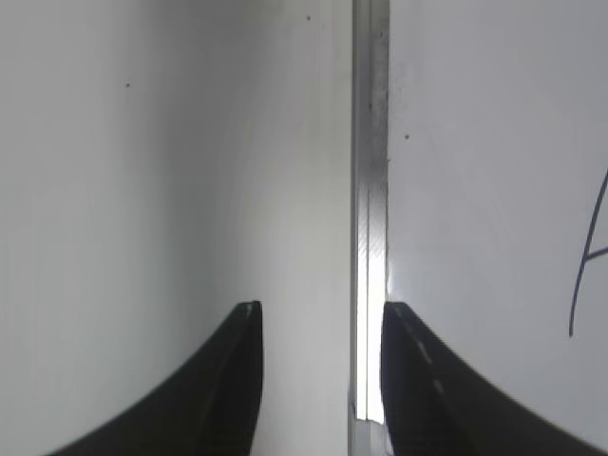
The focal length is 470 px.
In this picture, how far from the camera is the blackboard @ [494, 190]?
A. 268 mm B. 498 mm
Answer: A.
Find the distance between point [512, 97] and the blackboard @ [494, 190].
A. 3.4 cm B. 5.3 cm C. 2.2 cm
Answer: B.
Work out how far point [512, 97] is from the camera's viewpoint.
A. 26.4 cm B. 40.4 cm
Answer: A.
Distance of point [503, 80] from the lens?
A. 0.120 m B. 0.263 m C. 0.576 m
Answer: B.
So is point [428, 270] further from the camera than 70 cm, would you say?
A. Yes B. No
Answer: B.
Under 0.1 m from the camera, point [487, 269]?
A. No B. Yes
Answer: A.
